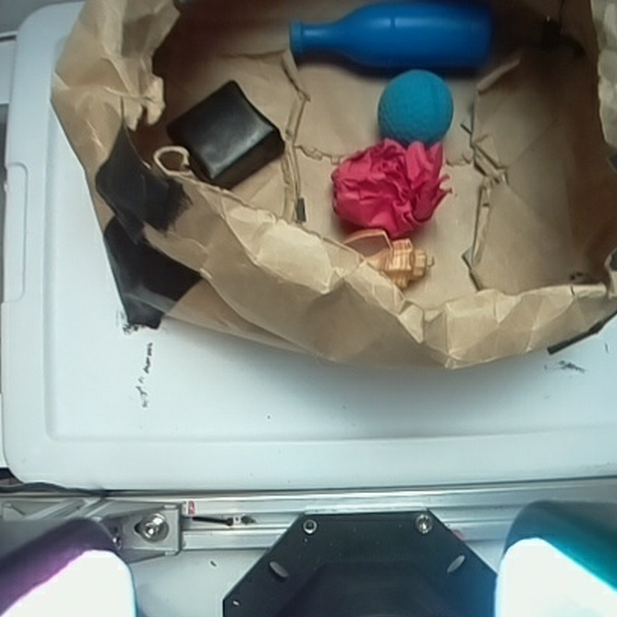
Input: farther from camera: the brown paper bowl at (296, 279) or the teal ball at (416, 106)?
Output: The farther one is the teal ball.
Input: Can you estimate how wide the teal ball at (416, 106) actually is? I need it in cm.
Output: 4 centimeters or so.
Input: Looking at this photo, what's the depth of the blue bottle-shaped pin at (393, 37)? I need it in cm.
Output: About 26 centimeters.
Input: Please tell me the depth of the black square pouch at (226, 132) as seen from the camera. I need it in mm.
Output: Close to 261 millimeters.
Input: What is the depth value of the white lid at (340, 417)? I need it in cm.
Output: 28 centimeters from the camera.
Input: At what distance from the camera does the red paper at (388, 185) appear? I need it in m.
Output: 0.25 meters.
